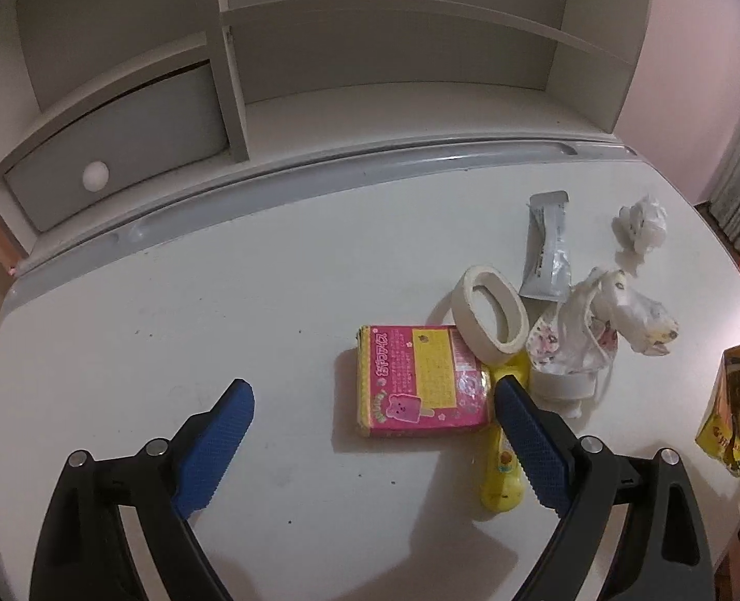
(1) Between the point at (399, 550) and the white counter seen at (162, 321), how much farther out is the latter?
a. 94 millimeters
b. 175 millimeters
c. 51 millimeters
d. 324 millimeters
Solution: c
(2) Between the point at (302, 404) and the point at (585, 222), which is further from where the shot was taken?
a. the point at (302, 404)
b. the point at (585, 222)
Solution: b
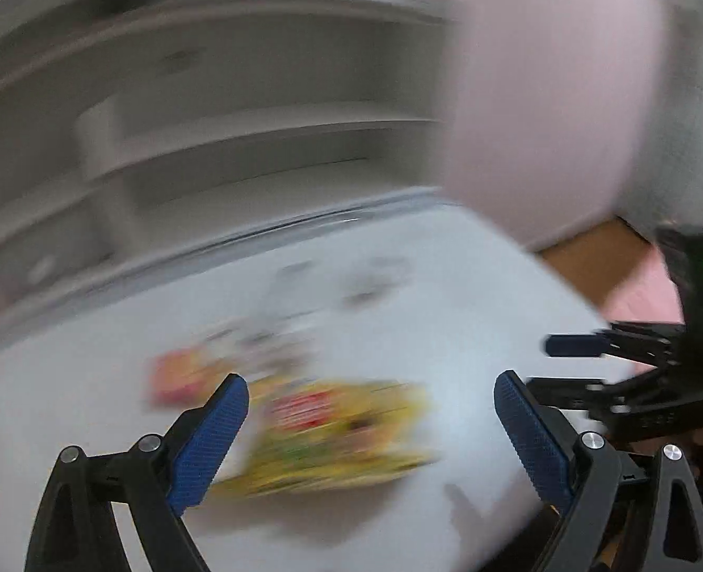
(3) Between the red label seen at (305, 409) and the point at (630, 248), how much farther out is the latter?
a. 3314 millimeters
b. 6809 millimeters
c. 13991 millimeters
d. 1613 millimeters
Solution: d
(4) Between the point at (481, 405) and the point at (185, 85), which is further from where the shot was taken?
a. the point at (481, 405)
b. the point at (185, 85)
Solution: b
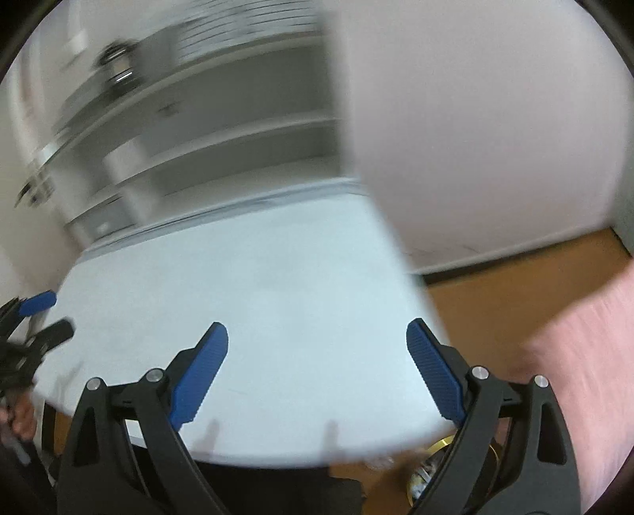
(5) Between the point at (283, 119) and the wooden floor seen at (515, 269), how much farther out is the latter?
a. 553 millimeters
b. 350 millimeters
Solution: a
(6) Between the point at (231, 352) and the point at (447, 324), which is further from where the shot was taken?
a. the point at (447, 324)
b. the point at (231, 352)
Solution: a
